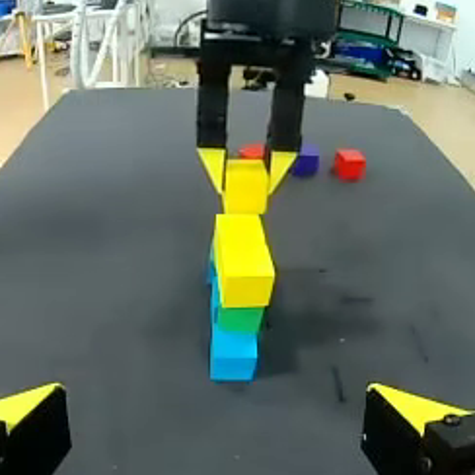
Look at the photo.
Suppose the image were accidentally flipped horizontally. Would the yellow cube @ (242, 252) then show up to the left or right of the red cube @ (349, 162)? Right.
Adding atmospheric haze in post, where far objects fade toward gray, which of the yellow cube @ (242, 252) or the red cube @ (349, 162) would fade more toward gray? The red cube.
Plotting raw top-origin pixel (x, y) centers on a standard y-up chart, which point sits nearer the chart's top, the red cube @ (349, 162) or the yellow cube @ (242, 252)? The yellow cube.
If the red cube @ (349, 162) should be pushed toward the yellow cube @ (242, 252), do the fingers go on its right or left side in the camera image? Right.
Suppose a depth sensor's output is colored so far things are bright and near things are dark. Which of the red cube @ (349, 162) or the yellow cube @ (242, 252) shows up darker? The yellow cube.
